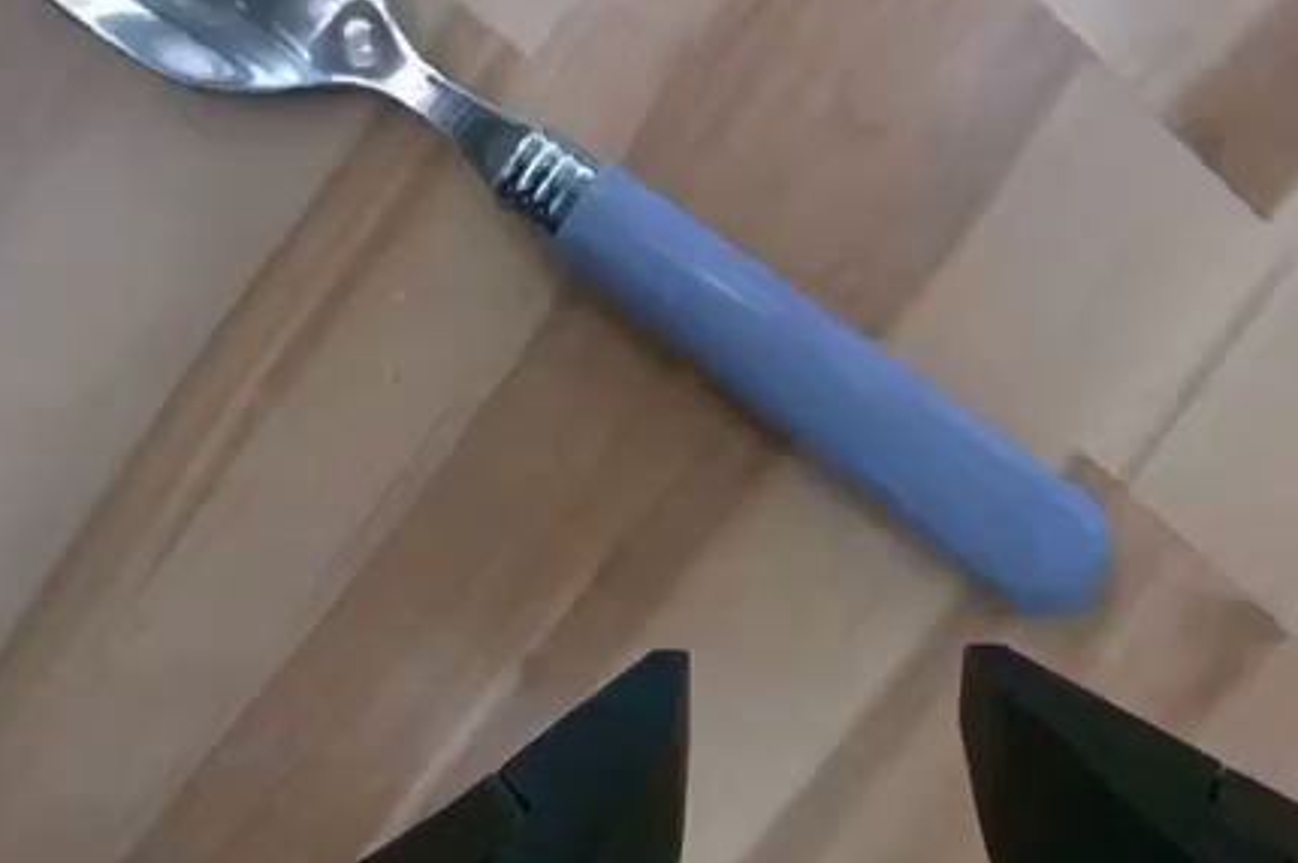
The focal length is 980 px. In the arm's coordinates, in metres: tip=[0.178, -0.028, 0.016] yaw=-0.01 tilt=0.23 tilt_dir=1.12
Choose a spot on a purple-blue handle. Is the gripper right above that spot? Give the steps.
Purple-blue handle: pixel (804, 366)
Going straight down, the gripper lands at: (804, 634)
Error right in the image ≈ 0.000 m
Error up in the image ≈ 0.036 m
Image right, in the arm's axes = (cos(yaw), sin(yaw)) = (cos(-0.01), sin(-0.01)) = (1.000, -0.010)
Image up, in the arm's axes = (-sin(yaw), cos(yaw)) = (0.010, 1.000)
Move = error right * image right + error up * image up = 0.000 * (1.000, -0.010) + 0.036 * (0.010, 1.000) = (0.000, 0.036) m
Goal = tip + move = (0.178, -0.028) + (0.000, 0.036) = (0.178, 0.008) m
Distance to move = sqrt(0.000^2 + 0.036^2) = 0.036 m
Lined up (within 0.02 m)? 0.036 >= 0.02, so no
